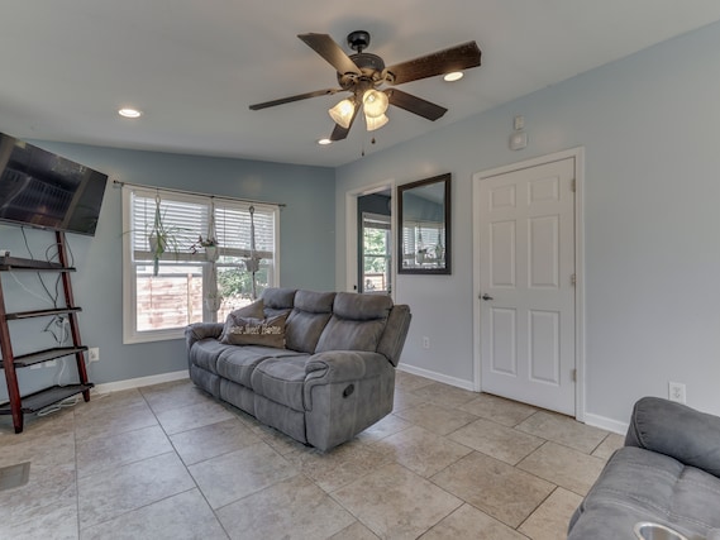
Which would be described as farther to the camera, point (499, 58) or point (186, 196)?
point (186, 196)

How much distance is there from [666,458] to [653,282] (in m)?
1.56

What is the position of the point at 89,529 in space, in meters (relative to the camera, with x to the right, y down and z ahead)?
(-1.21, 1.16, 1.63)

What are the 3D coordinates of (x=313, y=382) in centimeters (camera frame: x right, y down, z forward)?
(-28, 68, 224)

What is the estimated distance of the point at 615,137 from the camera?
8.48 ft

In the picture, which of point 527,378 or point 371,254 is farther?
point 371,254

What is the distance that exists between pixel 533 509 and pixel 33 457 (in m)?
2.89

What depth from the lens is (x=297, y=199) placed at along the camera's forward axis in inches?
186

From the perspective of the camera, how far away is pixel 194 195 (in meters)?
3.97

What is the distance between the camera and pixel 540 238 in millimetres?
2990

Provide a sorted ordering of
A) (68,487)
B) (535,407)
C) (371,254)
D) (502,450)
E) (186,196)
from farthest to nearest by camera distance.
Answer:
1. (371,254)
2. (186,196)
3. (535,407)
4. (502,450)
5. (68,487)

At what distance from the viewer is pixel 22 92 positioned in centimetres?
252

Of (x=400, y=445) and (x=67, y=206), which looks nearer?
(x=400, y=445)

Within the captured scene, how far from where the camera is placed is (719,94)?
7.21 feet

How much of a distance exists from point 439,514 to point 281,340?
1923 mm

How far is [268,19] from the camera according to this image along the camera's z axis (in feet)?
6.37

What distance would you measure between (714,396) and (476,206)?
2.06 metres

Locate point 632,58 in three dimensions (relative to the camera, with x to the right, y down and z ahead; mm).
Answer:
(1802, -1400, 2479)

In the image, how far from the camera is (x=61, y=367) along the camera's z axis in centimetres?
332

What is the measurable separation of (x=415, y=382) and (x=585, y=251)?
1.95 meters

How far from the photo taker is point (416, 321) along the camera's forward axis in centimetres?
397

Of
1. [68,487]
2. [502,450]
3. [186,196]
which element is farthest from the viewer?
[186,196]

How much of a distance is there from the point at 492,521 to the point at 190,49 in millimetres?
2960
